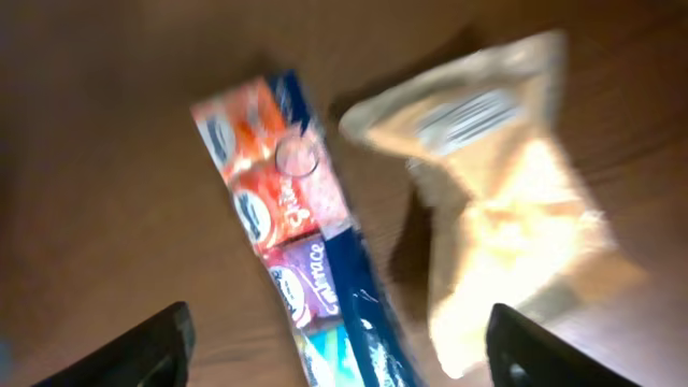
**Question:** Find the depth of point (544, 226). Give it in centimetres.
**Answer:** Approx. 22.7 centimetres

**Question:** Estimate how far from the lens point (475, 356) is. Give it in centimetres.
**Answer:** Approx. 24.1 centimetres

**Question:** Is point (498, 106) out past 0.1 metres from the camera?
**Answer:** Yep

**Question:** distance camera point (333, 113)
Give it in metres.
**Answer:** Approx. 0.274 metres

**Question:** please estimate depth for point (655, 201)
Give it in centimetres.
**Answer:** Approx. 25.5 centimetres

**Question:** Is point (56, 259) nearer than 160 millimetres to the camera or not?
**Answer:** Nope

